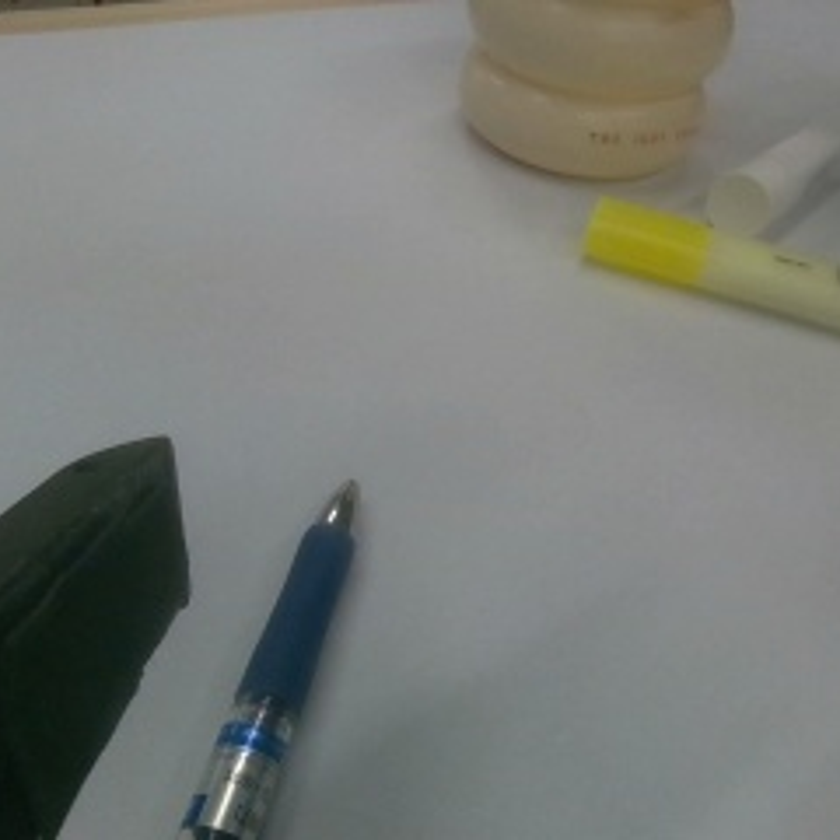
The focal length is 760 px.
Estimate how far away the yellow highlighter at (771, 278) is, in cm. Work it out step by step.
Actual size ≈ 2.0 cm
Edge pixels: (763, 308), (780, 251)
Size in the image = √((780 − 763)² + (308 − 251)²) = 59 px
Depth = focal length × actual size / size in the image = 760 × 2.0 / 59 = 25.8 cm
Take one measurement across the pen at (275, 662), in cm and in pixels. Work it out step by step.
Actual size ≈ 1.2 cm
Edge pixels: (252, 653), (313, 678)
Size in the image = √((313 − 252)² + (678 − 653)²) = 66 px
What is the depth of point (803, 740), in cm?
14.9
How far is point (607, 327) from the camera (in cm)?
23.8
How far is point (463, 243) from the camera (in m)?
0.263
